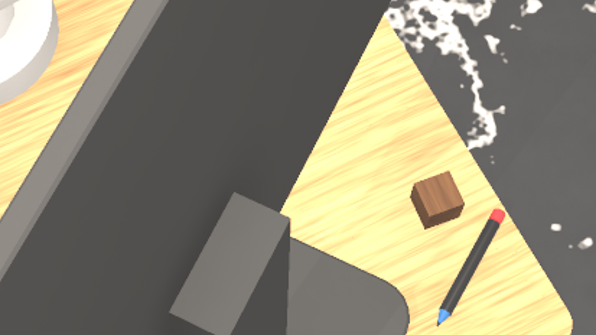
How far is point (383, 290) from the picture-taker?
0.737 m

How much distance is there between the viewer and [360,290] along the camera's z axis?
0.737 metres

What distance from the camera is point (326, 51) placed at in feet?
1.772

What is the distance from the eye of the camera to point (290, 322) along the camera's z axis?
2.389ft

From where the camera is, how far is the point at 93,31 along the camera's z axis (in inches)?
32.15

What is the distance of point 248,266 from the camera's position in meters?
0.459
